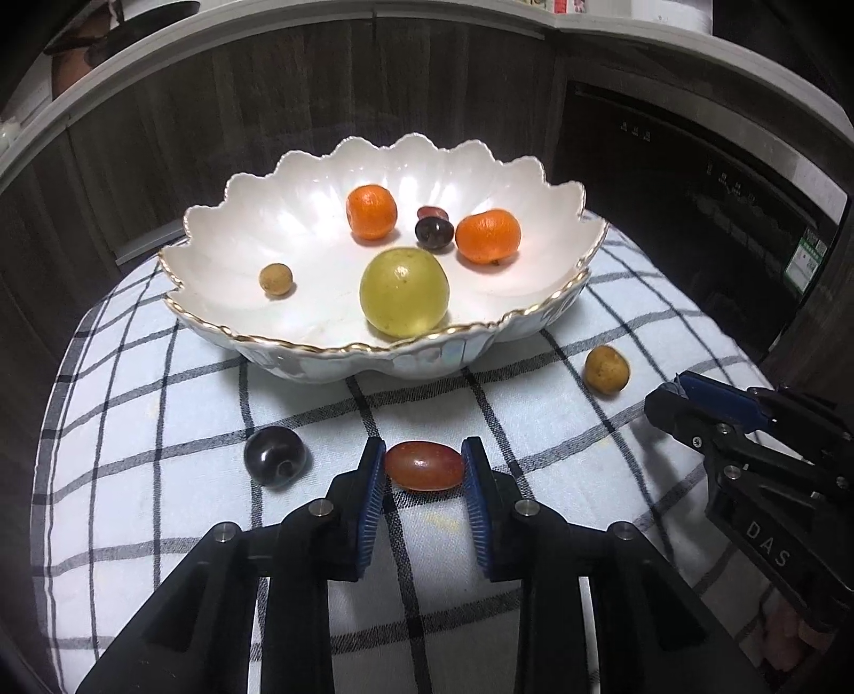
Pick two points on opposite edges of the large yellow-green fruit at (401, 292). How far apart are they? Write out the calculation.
Physical size ~ 4.5 cm
Opposite edges: (360, 292), (449, 292)
Apparent size = 449 - 360 = 89 px
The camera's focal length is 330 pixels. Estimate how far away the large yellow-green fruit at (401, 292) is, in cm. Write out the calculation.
Distance from the camera = focal length * physical size / apparent size = 330 * 4.5 / 89 = 16.7 cm
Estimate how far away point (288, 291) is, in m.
0.208
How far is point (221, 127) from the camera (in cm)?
36.6
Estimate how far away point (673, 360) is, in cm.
17.4
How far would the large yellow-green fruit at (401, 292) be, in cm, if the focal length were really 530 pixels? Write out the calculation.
Distance from the camera = focal length * physical size / apparent size = 530 * 4.5 / 89 = 26.8 cm
